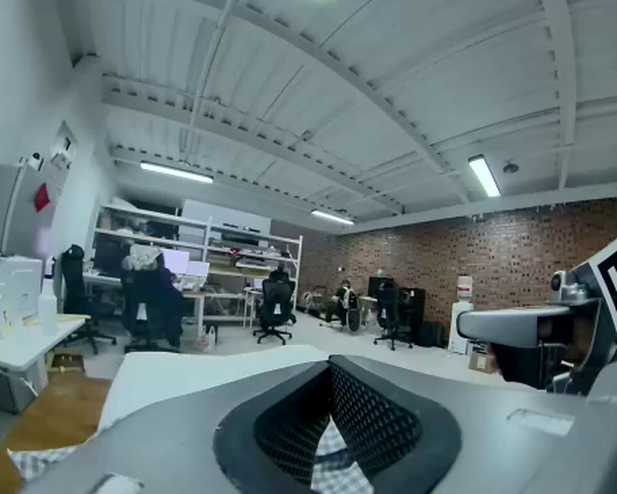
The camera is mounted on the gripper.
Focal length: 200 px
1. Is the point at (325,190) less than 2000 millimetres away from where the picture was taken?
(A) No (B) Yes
A
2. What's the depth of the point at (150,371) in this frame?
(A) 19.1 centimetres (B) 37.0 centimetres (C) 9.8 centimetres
B
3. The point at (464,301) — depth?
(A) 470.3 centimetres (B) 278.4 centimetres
B
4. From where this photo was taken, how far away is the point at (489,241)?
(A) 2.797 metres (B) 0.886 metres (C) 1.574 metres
A
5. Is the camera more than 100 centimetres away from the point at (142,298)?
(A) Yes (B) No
A
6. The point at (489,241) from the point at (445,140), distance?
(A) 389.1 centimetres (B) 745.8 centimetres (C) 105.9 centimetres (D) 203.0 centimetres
D
